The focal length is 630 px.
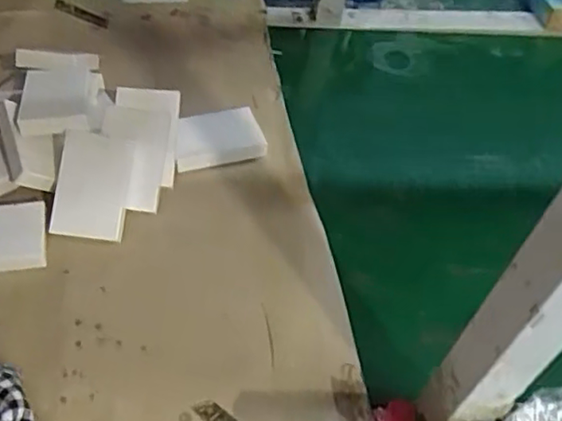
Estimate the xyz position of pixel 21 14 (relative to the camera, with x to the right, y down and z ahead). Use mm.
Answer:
(-379, -287, 911)

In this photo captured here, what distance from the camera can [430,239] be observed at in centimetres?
72.1

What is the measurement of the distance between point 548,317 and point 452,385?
0.417 feet

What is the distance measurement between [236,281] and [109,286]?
13.0 cm

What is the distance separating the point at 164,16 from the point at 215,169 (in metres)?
0.332

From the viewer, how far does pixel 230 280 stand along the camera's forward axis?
0.660m

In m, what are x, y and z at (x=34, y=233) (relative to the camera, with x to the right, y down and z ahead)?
(-0.255, 0.024, 0.643)

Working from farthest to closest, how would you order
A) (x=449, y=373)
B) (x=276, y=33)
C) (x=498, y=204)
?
(x=276, y=33)
(x=498, y=204)
(x=449, y=373)

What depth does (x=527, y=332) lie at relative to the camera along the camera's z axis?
403 millimetres

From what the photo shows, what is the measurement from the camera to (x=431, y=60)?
38.63 inches

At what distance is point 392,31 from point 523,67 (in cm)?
24.9

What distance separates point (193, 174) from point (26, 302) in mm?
239

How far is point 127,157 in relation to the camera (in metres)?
0.668

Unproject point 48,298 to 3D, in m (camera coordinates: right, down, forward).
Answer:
(-0.228, 0.086, 0.612)

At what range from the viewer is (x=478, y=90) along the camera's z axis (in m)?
1.007

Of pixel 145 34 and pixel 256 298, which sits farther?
pixel 145 34

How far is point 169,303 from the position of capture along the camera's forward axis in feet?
2.093

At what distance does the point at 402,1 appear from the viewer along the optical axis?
108.4 cm

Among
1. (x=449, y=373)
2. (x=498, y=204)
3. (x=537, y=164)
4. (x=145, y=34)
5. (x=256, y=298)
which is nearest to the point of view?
(x=449, y=373)

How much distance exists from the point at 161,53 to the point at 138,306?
430 millimetres

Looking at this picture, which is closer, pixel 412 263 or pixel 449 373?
pixel 449 373

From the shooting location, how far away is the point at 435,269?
26.84 inches

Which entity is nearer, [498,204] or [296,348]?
[296,348]
